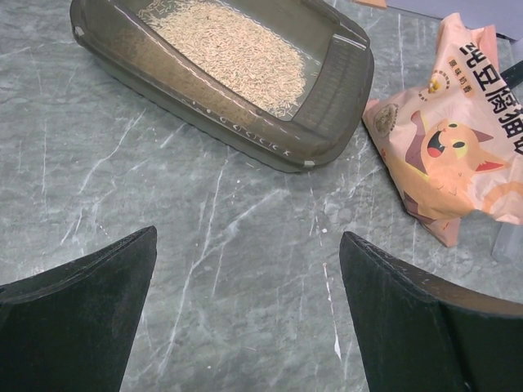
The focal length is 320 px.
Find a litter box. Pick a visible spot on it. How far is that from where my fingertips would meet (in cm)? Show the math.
Where the fingertips would meet: at (247, 236), depth: about 14.9 cm
Litter box: at (300, 135), depth: about 35.1 cm
Ahead = object depth - fingertip depth = 35.1 - 14.9 = 20.2 cm
Right of the fingertips: about 5.0 cm
Down from the fingertips: about -8.7 cm
Total distance = sqrt(ahead^2 + right^2 + down^2) = sqrt(20.2^2 + 5.0^2 + (-8.7)^2) = 22.6 cm
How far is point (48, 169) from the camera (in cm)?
34.0
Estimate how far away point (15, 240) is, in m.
0.308
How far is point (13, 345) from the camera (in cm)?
6.4
